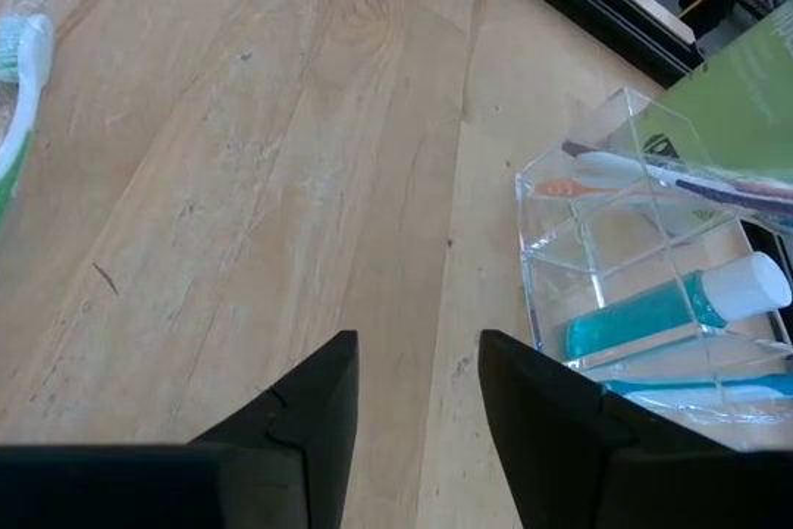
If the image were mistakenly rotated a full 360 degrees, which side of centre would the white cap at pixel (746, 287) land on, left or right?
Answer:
right
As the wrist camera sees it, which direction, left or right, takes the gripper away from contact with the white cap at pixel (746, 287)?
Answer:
left
